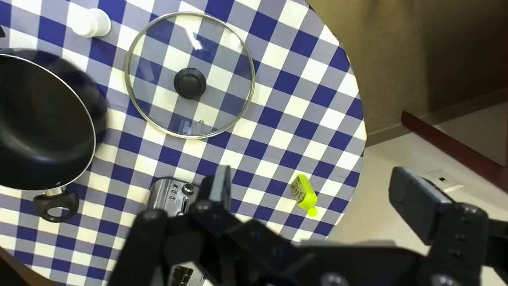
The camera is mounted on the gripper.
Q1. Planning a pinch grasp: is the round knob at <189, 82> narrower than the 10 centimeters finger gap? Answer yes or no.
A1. yes

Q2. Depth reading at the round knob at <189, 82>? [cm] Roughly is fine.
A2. 53

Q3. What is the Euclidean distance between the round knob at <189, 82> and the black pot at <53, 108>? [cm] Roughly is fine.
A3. 28

